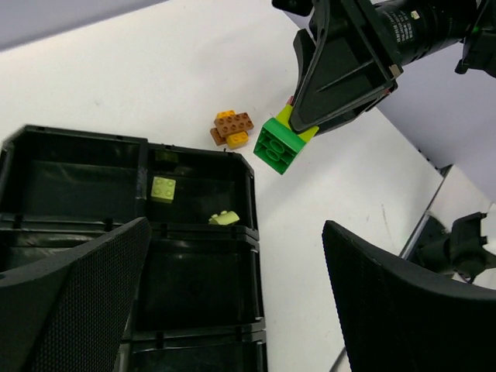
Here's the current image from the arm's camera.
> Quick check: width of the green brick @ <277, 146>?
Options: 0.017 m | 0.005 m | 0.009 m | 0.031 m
0.031 m
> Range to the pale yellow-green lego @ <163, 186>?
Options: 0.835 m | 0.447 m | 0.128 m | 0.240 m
0.447 m
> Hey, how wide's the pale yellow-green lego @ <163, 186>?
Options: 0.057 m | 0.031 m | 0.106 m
0.031 m
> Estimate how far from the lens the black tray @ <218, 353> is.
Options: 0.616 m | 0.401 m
0.401 m
